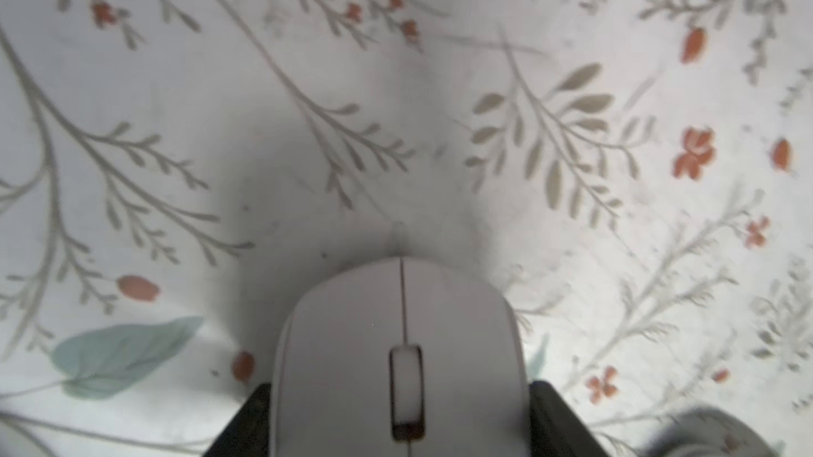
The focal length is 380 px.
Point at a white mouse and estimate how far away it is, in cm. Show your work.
Location: (378, 446)
Opposite edges: (273, 390), (527, 390)
Span in the image = 527 - 273 = 254 px
Physical span ≈ 5.3 cm
Depth = focal length · physical span / span in the image = 380 · 5.3 / 254 = 7.9 cm
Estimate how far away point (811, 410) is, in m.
0.169
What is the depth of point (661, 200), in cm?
12.0
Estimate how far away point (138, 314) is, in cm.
8.8
